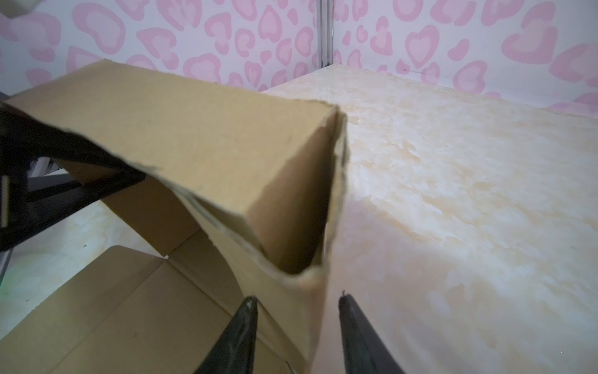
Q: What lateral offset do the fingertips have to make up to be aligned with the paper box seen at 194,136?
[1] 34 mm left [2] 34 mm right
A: 1
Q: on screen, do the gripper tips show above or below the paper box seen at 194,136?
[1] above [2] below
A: 2
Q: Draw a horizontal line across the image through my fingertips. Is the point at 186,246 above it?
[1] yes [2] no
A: 1
